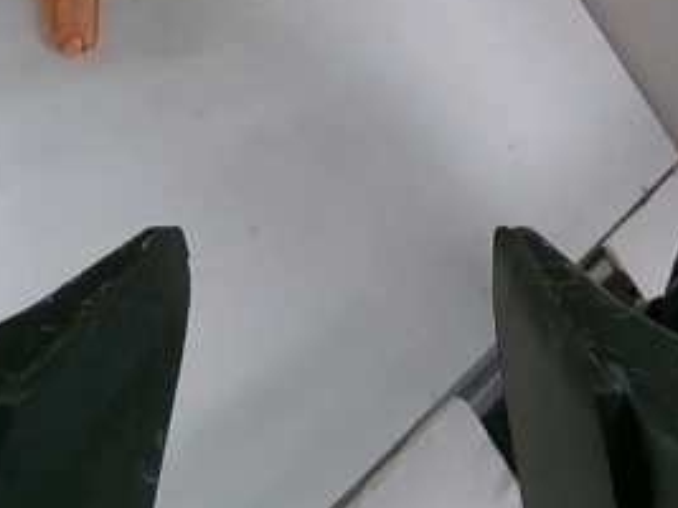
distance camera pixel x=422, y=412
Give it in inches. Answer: It's 18.9 in away.
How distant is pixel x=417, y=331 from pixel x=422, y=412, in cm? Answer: Approximately 4.2 cm.
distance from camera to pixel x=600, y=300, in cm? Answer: Looks like 11.0 cm.
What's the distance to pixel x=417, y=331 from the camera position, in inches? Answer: Pixel x=417, y=331 sits about 19.6 in away.
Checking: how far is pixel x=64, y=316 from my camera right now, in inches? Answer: About 4.2 in from the camera.
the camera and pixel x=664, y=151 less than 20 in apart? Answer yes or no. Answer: No.
